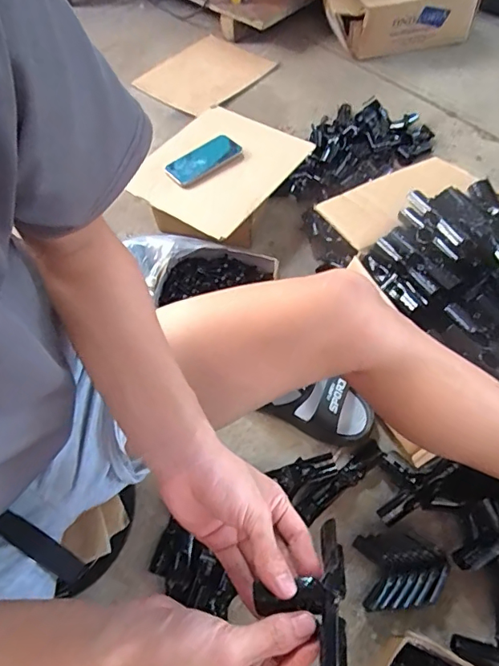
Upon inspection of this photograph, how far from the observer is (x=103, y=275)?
0.41 meters

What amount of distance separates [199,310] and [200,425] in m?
0.21

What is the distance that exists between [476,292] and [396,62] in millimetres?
938

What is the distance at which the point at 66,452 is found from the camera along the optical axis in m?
0.49

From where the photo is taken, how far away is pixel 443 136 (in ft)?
3.63

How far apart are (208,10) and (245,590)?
1.57m

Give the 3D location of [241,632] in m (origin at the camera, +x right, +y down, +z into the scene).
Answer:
(-0.005, 0.201, 0.323)

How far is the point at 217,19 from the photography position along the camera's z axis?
1.42 meters

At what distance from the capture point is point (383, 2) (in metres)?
1.27

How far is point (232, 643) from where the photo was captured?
316 mm

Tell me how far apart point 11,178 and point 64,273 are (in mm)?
148

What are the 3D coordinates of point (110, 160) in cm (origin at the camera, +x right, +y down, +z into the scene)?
(-10.0, -12.3, 34.5)

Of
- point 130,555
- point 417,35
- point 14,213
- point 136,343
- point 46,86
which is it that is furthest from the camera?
point 417,35

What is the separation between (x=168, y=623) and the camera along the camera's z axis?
323mm

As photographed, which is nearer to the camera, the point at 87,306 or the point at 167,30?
the point at 87,306

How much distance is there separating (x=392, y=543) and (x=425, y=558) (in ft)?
0.14

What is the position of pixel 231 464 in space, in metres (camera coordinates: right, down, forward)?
(-0.014, 0.103, 0.377)

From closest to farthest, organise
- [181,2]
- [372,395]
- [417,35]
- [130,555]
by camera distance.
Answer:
1. [372,395]
2. [130,555]
3. [417,35]
4. [181,2]

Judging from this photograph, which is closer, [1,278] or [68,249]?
[1,278]

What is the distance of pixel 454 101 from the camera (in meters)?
1.20

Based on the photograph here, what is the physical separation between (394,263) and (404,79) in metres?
0.74

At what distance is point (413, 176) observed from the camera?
0.86 m

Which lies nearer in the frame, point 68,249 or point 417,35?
point 68,249
